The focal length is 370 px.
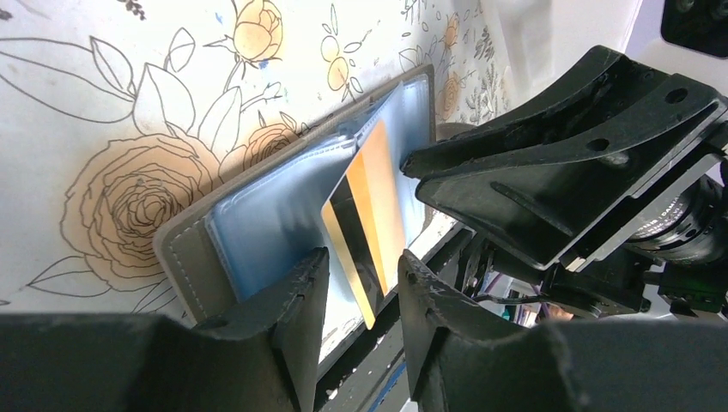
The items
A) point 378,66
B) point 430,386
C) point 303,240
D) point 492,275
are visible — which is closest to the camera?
point 430,386

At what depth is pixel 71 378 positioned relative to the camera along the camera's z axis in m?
0.031

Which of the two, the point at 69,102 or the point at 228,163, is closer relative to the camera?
the point at 69,102

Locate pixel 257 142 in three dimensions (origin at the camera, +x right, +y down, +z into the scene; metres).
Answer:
(-0.034, -0.021, 0.115)

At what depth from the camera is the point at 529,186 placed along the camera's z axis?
0.173m

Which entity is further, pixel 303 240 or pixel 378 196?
pixel 378 196

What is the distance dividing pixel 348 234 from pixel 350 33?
7.7 centimetres

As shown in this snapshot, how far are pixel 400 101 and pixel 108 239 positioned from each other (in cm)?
12.8

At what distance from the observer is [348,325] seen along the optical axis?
0.202m

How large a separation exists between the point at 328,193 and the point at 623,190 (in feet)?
0.427

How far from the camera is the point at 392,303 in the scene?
0.263 metres

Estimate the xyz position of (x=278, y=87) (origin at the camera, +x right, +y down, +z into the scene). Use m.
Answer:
(-0.027, -0.039, 0.116)

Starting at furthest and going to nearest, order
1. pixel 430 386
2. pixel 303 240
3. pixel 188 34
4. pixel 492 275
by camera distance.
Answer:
pixel 492 275 → pixel 303 240 → pixel 188 34 → pixel 430 386

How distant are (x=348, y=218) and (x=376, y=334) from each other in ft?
0.424

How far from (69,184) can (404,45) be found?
143 mm

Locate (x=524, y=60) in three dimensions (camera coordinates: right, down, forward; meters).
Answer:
(0.099, -0.093, 0.228)

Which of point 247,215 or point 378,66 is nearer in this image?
point 247,215

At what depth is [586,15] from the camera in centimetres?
26.1

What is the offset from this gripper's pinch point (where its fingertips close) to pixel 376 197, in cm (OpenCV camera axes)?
(0.7, -2.4, 1.4)

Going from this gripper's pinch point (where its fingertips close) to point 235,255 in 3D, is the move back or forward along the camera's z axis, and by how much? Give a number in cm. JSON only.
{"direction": "back", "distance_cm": 4.0}

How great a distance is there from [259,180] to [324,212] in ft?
0.104

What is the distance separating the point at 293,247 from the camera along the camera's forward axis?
130 mm

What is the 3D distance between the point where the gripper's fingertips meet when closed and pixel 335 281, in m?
0.022

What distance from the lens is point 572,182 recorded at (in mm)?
172

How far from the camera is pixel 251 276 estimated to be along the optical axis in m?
0.116

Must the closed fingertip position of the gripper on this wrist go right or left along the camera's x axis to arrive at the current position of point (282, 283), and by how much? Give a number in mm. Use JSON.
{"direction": "left", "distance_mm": 21}

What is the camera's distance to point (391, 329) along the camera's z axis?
260 millimetres
